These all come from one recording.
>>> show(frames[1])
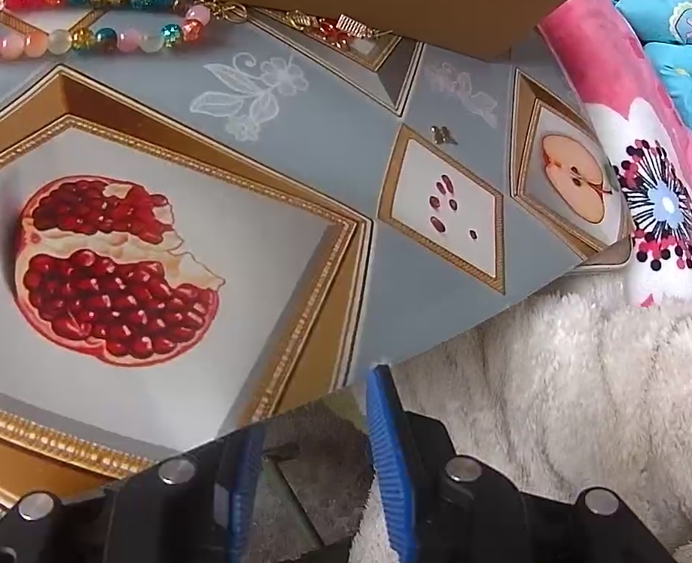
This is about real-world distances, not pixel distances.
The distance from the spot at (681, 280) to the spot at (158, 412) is 446 mm.
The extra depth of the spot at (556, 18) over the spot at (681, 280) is 73 mm.
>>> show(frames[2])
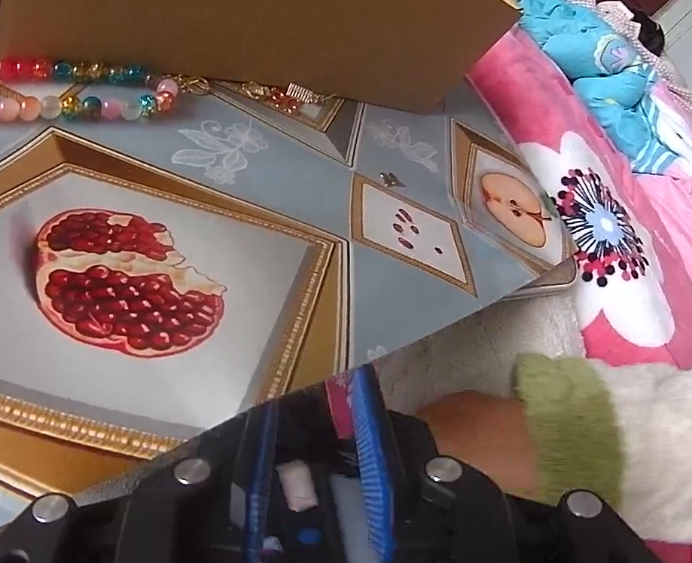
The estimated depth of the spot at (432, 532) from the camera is 71 mm.
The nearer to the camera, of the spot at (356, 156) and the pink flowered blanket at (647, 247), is the spot at (356, 156).
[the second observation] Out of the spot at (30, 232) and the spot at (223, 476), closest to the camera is the spot at (223, 476).
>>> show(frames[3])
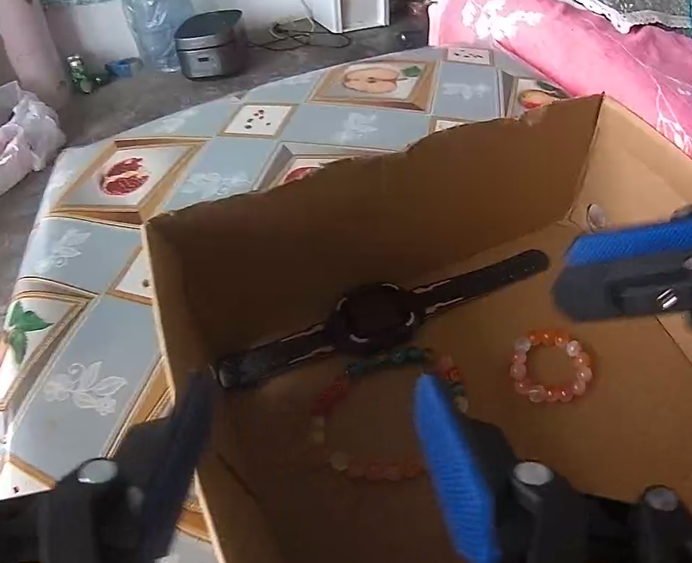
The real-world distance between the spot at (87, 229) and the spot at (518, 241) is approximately 369 mm.
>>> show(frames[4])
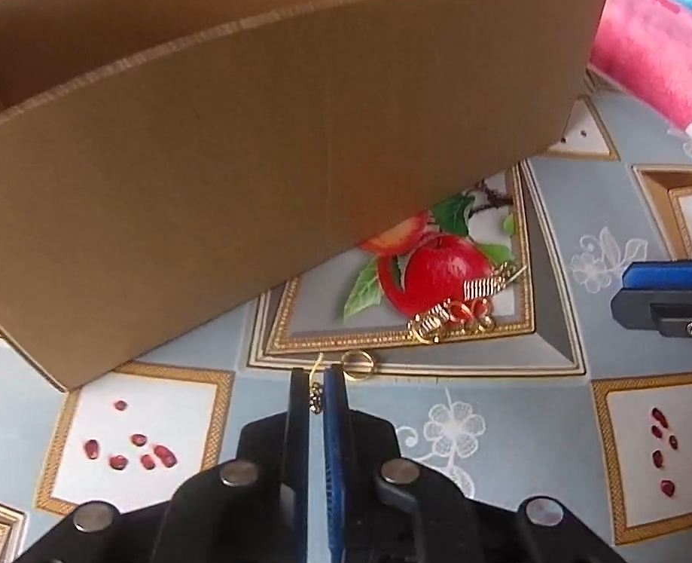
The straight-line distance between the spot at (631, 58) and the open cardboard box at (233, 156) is 403 mm.
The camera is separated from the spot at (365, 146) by 163 mm.
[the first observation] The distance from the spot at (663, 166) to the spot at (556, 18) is 203 mm.
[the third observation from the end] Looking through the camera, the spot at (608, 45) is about 774 mm away.
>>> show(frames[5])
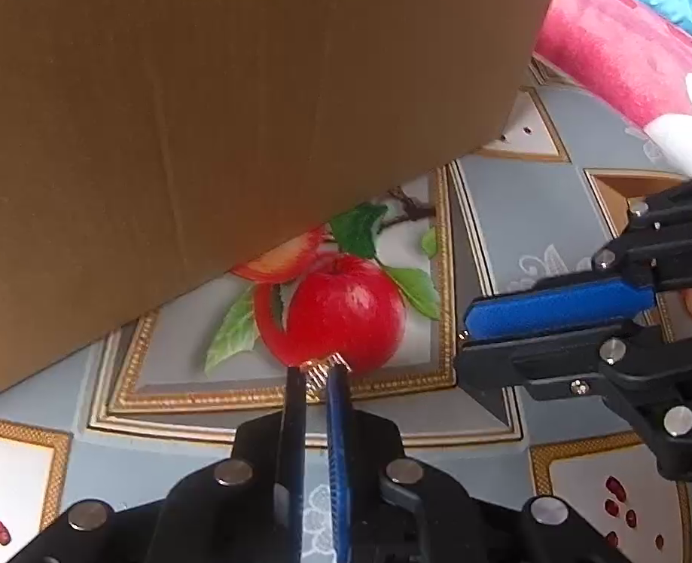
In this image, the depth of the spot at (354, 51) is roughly 118 mm.
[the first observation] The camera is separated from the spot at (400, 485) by 79 mm.
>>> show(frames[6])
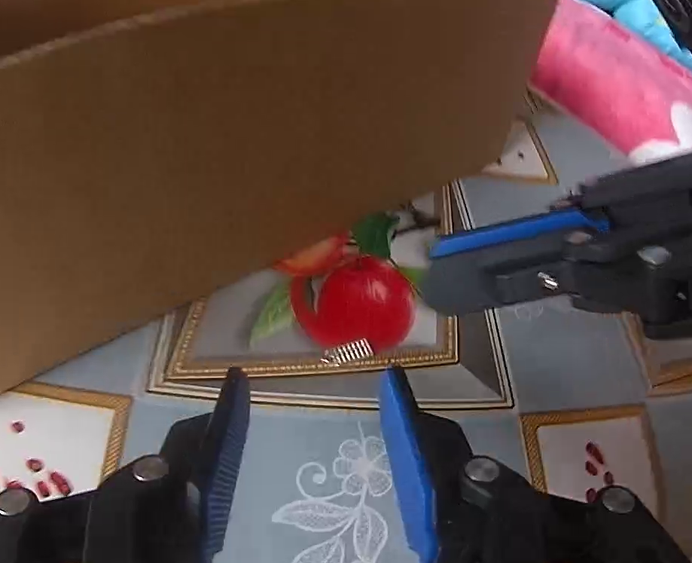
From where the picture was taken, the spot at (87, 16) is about 233 mm away.
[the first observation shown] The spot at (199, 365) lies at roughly 137 mm from the camera.
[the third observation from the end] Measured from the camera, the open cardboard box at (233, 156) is 133 mm away.
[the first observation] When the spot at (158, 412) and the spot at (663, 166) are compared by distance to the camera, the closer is the spot at (158, 412).
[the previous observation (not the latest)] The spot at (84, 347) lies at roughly 138 mm from the camera.
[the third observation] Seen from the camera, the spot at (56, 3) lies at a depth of 1374 mm.
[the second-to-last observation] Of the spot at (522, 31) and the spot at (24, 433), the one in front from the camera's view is the spot at (24, 433).
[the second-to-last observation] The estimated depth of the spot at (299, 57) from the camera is 108 mm.
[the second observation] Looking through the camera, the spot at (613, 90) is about 793 mm away.
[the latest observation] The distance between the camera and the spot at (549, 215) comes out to 132 mm.
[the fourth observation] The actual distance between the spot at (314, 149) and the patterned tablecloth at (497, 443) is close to 123 mm.
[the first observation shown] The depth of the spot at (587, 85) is 416 mm.
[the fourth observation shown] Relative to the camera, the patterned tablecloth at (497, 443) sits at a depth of 158 mm.
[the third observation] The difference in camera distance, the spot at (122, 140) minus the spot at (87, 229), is 94 mm.
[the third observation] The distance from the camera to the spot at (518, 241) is 335 mm.
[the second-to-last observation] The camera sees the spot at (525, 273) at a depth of 179 mm.
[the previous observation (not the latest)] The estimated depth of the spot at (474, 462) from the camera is 133 mm.
